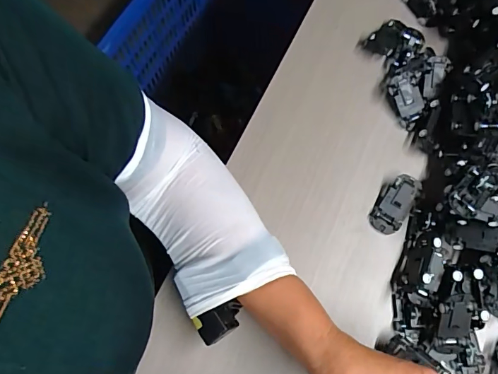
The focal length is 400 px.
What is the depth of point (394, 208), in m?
0.421
